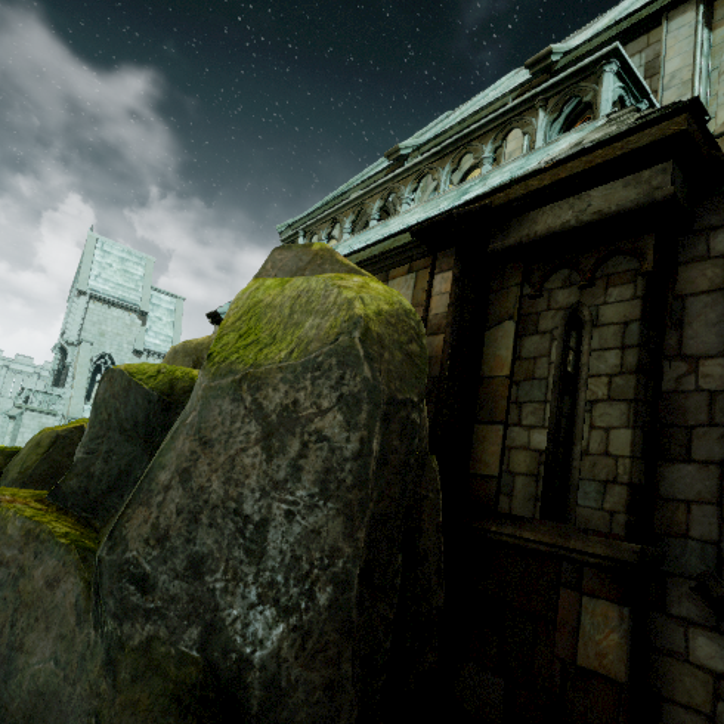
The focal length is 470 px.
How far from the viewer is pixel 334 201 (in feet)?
56.2

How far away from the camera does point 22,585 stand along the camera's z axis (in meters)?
3.08

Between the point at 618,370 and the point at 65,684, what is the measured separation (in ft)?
17.8

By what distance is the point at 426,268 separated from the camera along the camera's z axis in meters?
7.70

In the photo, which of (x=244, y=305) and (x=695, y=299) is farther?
(x=695, y=299)

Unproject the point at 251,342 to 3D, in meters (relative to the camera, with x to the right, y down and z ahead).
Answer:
(-0.82, -0.14, 3.44)

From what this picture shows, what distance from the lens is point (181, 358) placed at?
5.85m

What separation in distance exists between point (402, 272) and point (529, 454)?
3.84 m

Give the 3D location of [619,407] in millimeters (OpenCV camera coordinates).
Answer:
(2587, 471, 4966)

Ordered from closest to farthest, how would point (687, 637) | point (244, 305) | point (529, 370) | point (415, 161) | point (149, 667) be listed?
point (149, 667), point (244, 305), point (687, 637), point (529, 370), point (415, 161)

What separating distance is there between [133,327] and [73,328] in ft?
15.0

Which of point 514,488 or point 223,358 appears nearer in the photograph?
point 223,358

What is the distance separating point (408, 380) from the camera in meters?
2.99

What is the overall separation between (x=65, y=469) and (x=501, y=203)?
7015mm

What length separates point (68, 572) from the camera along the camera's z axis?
298 cm

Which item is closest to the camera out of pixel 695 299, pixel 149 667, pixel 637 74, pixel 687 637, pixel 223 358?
pixel 149 667

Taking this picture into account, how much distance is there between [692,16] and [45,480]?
12985 millimetres

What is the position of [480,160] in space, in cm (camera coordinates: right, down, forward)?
(206, -353, 882)

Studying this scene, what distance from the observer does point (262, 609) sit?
2.62 m

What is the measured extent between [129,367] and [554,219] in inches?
199

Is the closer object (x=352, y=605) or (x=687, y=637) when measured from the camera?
(x=352, y=605)

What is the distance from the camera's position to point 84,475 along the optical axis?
3.90 meters

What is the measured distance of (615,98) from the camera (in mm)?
7531
